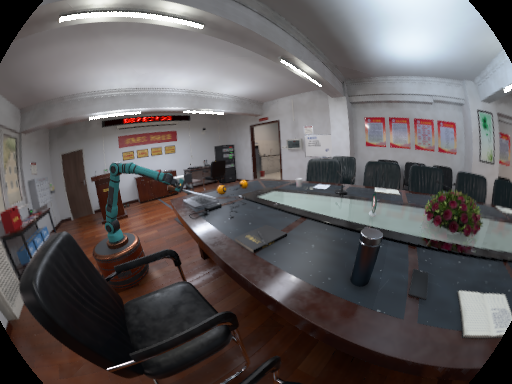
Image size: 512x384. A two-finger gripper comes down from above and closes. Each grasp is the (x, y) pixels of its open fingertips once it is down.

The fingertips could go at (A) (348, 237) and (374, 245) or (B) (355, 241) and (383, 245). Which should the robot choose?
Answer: B

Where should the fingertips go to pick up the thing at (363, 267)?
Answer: [[356, 239], [383, 245]]

